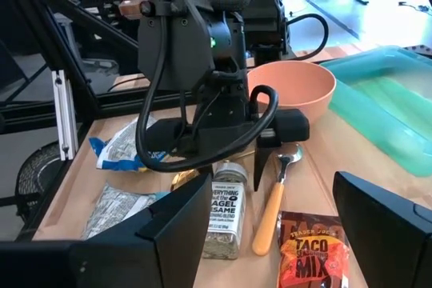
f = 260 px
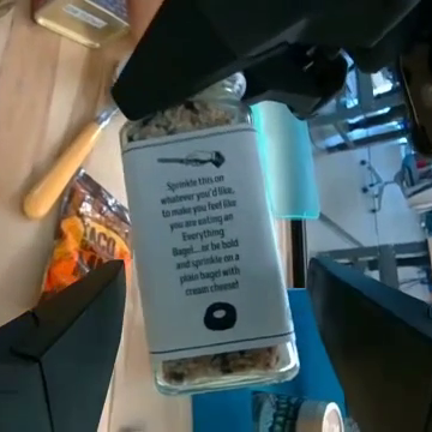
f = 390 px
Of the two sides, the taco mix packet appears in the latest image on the left.
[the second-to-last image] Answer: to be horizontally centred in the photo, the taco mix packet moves left.
